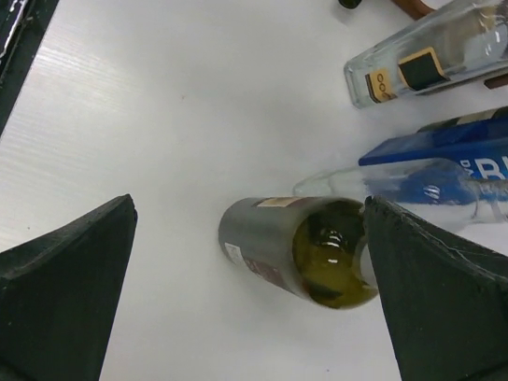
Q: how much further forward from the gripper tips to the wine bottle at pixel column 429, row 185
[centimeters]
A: 8.8
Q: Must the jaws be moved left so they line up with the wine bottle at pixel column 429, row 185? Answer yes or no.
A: No
